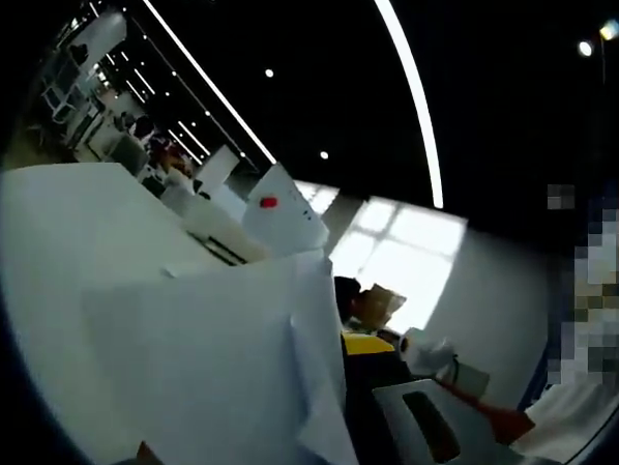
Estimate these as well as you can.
In camera coordinates, the spot at pixel [455, 341] has a depth of 6ft.
In camera coordinates, the spot at pixel [382, 274] has a depth of 9ft.
In camera coordinates, the spot at pixel [411, 286] has a depth of 8ft.
In camera coordinates, the spot at pixel [466, 339] has a depth of 6ft.
In camera coordinates, the spot at pixel [372, 213] has a depth of 11ft.
In camera coordinates, the spot at pixel [446, 286] has a depth of 7ft.
From where the picture was taken, the spot at pixel [360, 215] is about 12ft away.
